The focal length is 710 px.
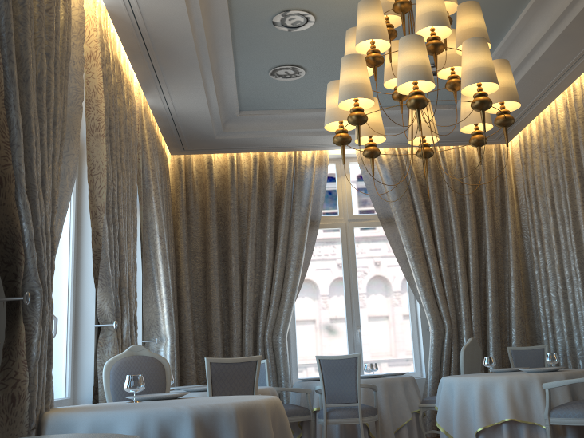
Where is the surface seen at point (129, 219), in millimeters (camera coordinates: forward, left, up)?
(6729, 1534, -6)

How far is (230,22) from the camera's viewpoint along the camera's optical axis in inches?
272

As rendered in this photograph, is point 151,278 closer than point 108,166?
No

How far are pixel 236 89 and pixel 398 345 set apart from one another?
9794mm

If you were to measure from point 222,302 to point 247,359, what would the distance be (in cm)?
430

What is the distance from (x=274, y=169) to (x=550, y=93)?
3905 mm

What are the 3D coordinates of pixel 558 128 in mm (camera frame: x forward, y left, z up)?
(8967, -3412, 1156)

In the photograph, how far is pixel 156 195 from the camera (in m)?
8.35

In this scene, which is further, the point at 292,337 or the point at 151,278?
the point at 292,337

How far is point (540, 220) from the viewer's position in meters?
9.47

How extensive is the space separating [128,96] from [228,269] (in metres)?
3.34

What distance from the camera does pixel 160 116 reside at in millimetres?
8640

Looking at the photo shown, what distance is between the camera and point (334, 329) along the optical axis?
653 inches

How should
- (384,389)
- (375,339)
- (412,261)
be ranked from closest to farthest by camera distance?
(384,389), (412,261), (375,339)

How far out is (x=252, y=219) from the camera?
9.99m

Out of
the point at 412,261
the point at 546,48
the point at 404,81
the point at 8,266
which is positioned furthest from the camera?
the point at 412,261

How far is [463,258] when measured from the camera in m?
9.95

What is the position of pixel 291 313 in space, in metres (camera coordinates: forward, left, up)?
(9.65, 0.00, -1.28)

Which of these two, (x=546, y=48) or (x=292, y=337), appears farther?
(x=292, y=337)

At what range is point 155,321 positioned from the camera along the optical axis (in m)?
8.58

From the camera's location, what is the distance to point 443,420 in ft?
22.4

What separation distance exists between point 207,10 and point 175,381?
4297 millimetres

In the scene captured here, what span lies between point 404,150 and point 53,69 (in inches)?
263
